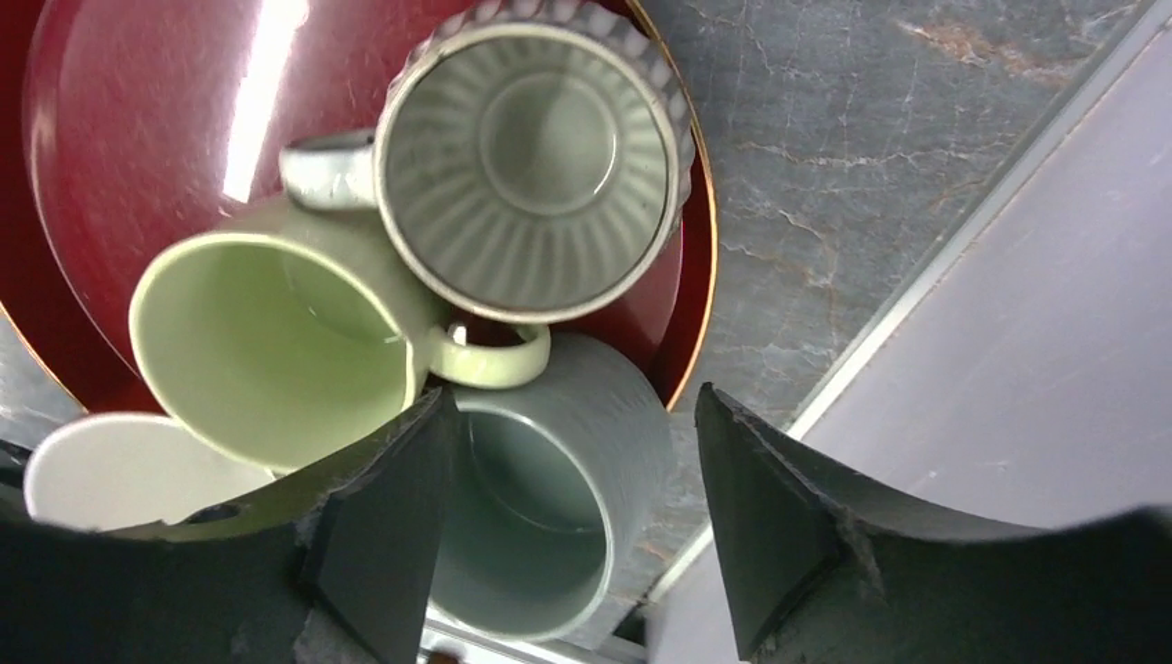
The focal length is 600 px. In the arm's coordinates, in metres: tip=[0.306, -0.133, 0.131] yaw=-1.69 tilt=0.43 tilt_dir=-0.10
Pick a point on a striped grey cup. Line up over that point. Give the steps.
Striped grey cup: pixel (531, 152)
Going straight down, the gripper lands at: (578, 327)
Error right in the picture ≈ -0.018 m
Error up in the picture ≈ 0.044 m
Picture right, in the arm's axes = (cos(yaw), sin(yaw)) = (cos(-1.69), sin(-1.69)) = (-0.119, -0.993)
Picture up, in the arm's axes = (-sin(yaw), cos(yaw)) = (0.993, -0.119)
Move = error right × picture right + error up × picture up = -0.018 × (-0.119, -0.993) + 0.044 × (0.993, -0.119) = (0.046, 0.013) m
New position = tip + move = (0.306, -0.133) + (0.046, 0.013) = (0.352, -0.120) m
Distance to move = √(0.046² + 0.013²) = 0.048 m
Already lined up (within 0.02 m)? 0.048 ≥ 0.02, so no
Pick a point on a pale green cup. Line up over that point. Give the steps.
Pale green cup: pixel (268, 345)
Going straight down, the gripper lands at: (578, 327)
Error right in the picture ≈ -0.122 m
Error up in the picture ≈ -0.026 m
Picture right, in the arm's axes = (cos(yaw), sin(yaw)) = (cos(-1.69), sin(-1.69)) = (-0.119, -0.993)
Picture up, in the arm's axes = (-sin(yaw), cos(yaw)) = (0.993, -0.119)
Move = error right × picture right + error up × picture up = -0.122 × (-0.119, -0.993) + (-0.026) × (0.993, -0.119) = (-0.011, 0.124) m
New position = tip + move = (0.306, -0.133) + (-0.011, 0.124) = (0.295, -0.009) m
Distance to move = √((-0.011)² + 0.124²) = 0.124 m
Already lined up (within 0.02 m)? 0.124 ≥ 0.02, so no
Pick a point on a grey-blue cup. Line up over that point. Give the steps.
Grey-blue cup: pixel (554, 500)
Going straight down, the gripper lands at: (578, 327)
Error right in the picture ≈ -0.011 m
Error up in the picture ≈ -0.106 m
Picture right, in the arm's axes = (cos(yaw), sin(yaw)) = (cos(-1.69), sin(-1.69)) = (-0.119, -0.993)
Picture up, in the arm's axes = (-sin(yaw), cos(yaw)) = (0.993, -0.119)
Move = error right × picture right + error up × picture up = -0.011 × (-0.119, -0.993) + (-0.106) × (0.993, -0.119) = (-0.104, 0.024) m
New position = tip + move = (0.306, -0.133) + (-0.104, 0.024) = (0.202, -0.109) m
Distance to move = √((-0.104)² + 0.024²) = 0.107 m
Already lined up (within 0.02 m)? 0.107 ≥ 0.02, so no
